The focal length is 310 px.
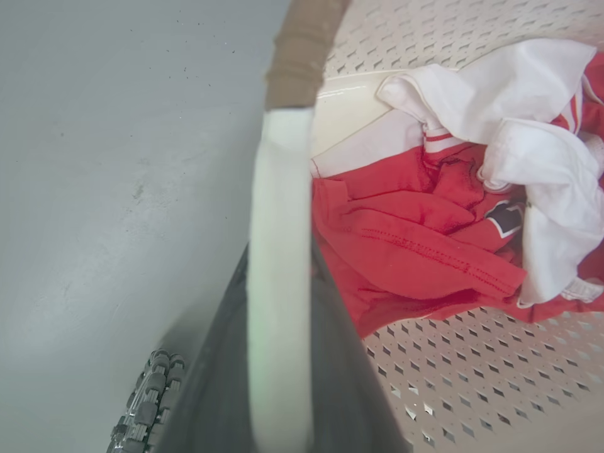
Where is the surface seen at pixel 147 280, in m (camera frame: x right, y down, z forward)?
(-0.153, 0.053, 0.299)

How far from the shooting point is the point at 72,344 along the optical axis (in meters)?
0.298

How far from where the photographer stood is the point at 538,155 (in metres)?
0.187

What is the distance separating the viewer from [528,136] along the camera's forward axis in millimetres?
185

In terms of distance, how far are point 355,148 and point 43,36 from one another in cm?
30.8

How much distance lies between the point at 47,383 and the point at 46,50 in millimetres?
330

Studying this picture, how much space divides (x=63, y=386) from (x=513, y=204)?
44.0 cm

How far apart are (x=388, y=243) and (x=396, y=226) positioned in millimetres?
13

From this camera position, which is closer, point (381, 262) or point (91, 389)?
point (381, 262)

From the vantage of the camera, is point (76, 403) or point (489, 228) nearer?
point (489, 228)

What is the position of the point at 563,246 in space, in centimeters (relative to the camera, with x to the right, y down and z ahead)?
(18.2, 1.4, 21.7)

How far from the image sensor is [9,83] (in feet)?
0.861

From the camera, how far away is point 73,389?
0.304 meters

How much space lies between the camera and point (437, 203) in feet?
0.742

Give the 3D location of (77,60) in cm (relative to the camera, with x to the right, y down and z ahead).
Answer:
(-20.8, -15.4, 26.5)

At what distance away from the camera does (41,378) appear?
0.299 m

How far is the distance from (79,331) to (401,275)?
310mm

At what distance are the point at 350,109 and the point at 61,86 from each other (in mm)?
264

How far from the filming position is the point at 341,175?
22.8 cm

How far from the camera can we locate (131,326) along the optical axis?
303mm
